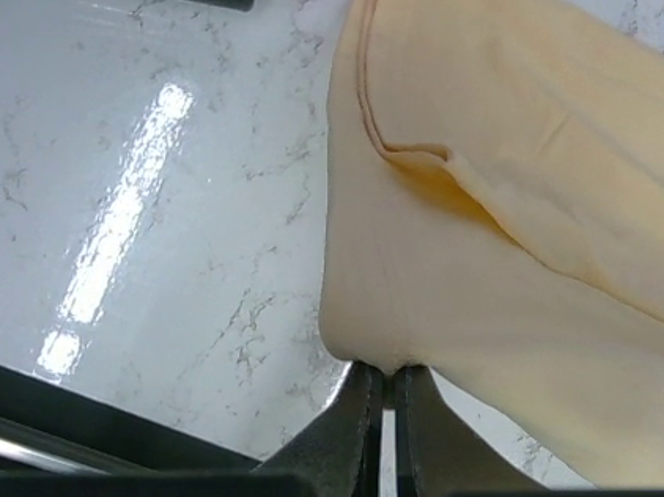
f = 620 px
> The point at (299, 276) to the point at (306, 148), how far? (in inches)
Approximately 2.8 inches.
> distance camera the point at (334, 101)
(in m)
Approximately 0.325 metres.
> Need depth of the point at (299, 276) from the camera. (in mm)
Approximately 355 millimetres.
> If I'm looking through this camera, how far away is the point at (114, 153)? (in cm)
Approximately 33.1 centimetres.
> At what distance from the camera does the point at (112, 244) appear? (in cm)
Approximately 33.9 centimetres.
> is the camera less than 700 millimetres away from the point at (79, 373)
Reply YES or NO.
YES.
